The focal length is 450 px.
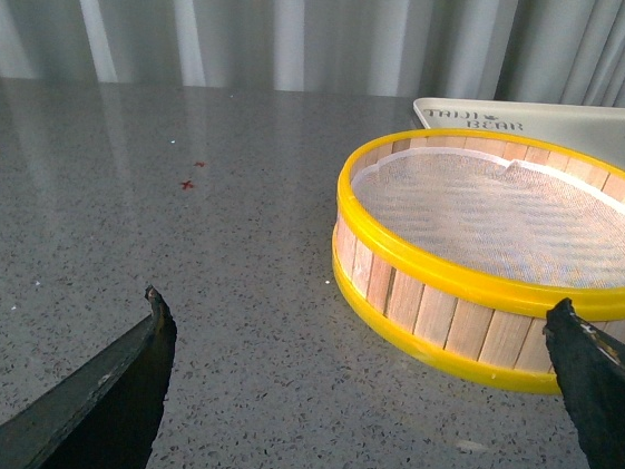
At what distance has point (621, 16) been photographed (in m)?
0.613

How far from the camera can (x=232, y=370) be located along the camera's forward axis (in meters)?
0.236

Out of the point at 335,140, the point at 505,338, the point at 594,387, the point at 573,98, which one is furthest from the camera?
the point at 573,98

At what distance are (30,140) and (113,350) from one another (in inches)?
20.45

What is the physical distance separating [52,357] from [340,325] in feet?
0.521

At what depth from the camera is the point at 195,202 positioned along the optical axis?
39.1 cm

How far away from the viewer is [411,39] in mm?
647

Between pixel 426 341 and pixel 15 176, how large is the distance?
40.6cm

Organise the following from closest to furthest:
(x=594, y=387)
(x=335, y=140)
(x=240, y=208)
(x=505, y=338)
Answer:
(x=594, y=387)
(x=505, y=338)
(x=240, y=208)
(x=335, y=140)

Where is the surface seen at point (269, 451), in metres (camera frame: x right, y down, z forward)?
(-0.019, 0.096, 0.198)

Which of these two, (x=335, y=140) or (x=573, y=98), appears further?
(x=573, y=98)

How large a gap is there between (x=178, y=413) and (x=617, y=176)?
33.4 centimetres

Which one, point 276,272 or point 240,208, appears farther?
point 240,208

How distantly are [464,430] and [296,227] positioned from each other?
0.198m

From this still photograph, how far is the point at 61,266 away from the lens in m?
0.306

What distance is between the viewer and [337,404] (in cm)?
22.0

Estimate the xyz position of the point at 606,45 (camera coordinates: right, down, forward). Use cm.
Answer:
(43.3, -27.9, 64.1)

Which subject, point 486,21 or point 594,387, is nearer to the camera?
point 594,387

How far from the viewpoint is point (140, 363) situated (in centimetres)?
8.2

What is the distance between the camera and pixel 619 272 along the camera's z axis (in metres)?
0.278

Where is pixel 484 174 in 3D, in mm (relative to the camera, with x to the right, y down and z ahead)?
(148, -52, 380)

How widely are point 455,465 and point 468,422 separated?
0.080ft

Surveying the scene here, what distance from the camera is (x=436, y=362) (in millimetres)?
238
